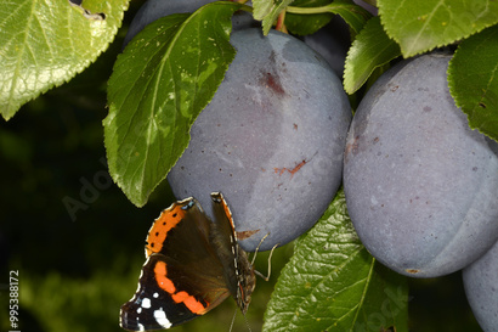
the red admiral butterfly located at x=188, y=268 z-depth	24.0 cm
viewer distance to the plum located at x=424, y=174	22.3 cm
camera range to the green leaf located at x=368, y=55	22.1 cm
